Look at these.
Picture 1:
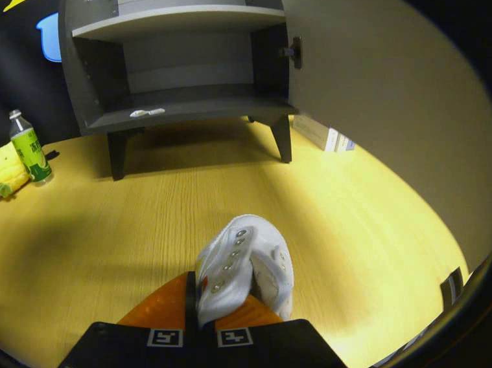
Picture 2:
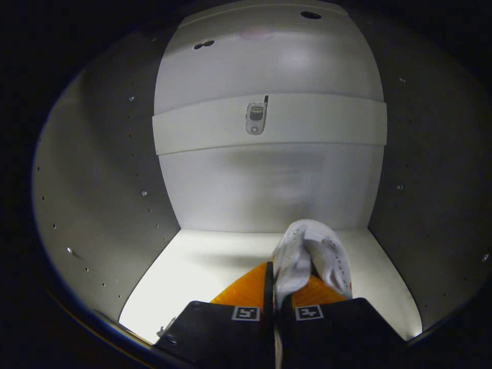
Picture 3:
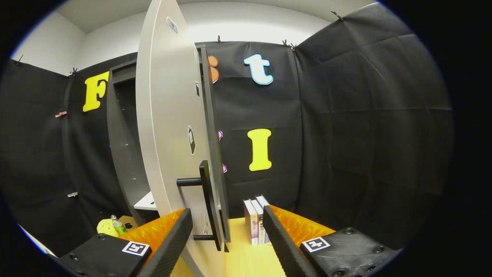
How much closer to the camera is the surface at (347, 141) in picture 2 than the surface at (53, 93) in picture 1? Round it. 0.23 m
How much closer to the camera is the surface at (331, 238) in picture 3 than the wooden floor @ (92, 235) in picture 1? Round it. 0.16 m
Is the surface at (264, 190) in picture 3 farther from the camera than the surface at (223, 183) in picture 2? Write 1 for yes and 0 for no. 1
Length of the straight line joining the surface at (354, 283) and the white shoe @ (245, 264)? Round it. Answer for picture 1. roughly 0.17 m
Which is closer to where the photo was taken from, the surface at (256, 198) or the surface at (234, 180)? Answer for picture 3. the surface at (256, 198)
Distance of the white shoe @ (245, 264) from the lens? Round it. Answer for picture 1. roughly 0.12 m
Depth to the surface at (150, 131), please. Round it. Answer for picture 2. roughly 0.22 m
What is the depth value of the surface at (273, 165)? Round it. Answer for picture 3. roughly 1.08 m
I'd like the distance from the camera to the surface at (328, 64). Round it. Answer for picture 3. roughly 0.79 m
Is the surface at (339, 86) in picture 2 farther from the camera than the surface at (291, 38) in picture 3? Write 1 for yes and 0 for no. 0
